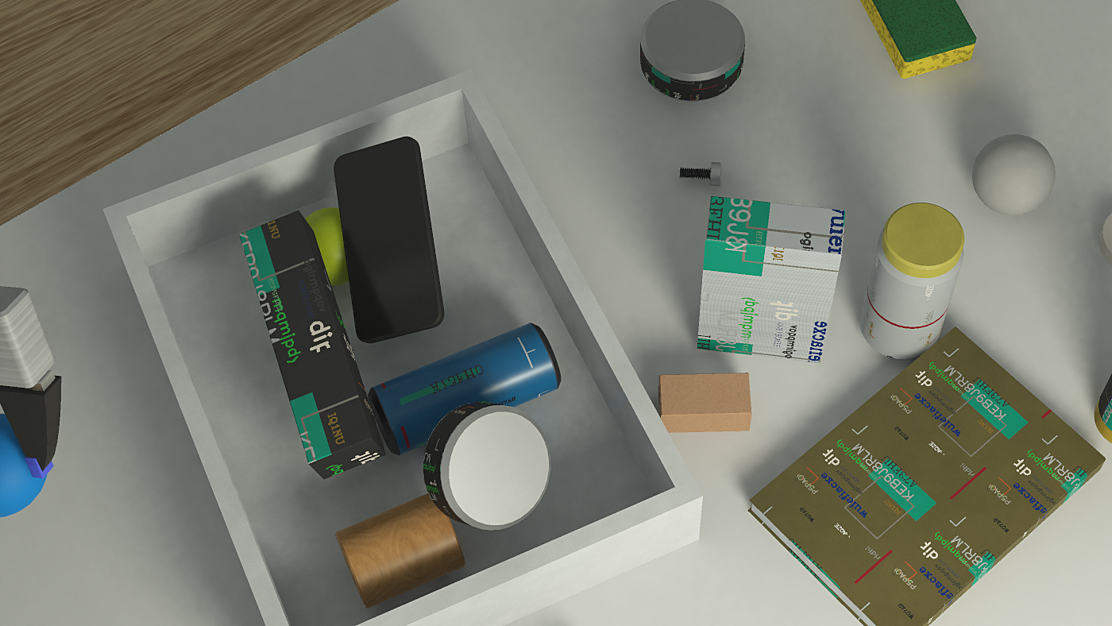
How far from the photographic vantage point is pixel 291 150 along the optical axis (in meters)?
1.370

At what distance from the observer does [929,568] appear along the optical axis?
1.245 meters

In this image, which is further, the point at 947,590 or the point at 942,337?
the point at 942,337

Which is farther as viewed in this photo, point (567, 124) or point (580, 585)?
point (567, 124)

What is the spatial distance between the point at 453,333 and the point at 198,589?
0.269m

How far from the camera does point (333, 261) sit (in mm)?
1349

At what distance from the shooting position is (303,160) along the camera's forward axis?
138.2cm

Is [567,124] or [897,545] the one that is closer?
[897,545]

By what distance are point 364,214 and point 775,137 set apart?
0.346 meters

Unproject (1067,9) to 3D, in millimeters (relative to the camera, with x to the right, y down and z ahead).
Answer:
(428, -254, 1509)

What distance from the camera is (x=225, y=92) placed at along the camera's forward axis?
7.628 ft

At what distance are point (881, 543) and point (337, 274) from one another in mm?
446

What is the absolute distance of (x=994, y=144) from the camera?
137.8cm

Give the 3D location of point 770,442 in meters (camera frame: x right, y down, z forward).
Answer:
(0.157, 0.094, 1.318)

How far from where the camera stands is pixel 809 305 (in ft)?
4.195

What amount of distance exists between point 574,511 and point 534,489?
0.233 feet

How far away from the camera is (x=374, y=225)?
4.377 feet
